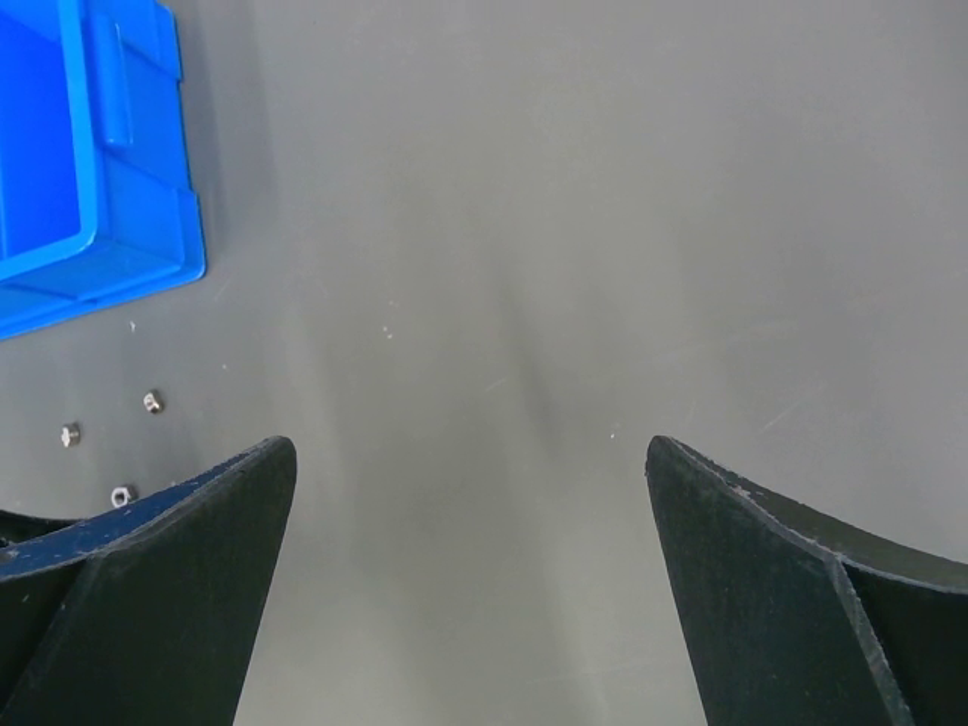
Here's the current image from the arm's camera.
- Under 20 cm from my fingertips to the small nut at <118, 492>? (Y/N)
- N.
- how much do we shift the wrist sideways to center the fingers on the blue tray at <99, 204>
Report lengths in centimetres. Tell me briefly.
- About 18.7 cm to the left.
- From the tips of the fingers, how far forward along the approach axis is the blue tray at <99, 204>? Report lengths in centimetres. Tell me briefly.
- 17.0 cm along the approach axis.
